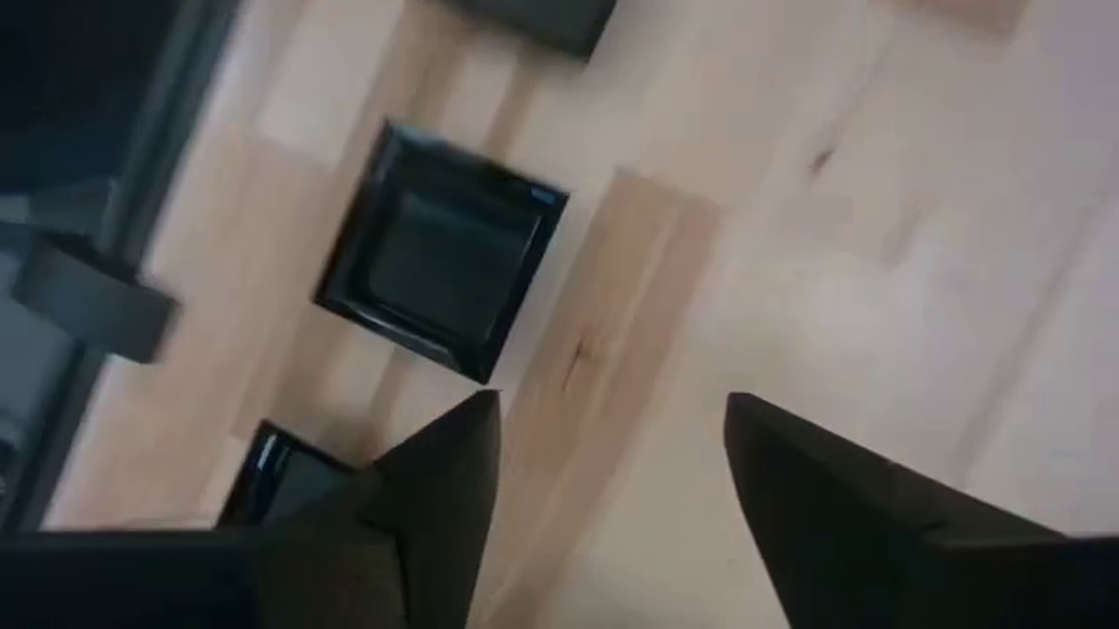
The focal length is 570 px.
[request] would the small square black plate located at 448,229 be more than 0.04m across
[reply] yes
[request] Estimate how far from the lens the small square black plate located at 448,229 is.
[reply] Measured from the camera, the small square black plate located at 448,229 is 0.182m away.
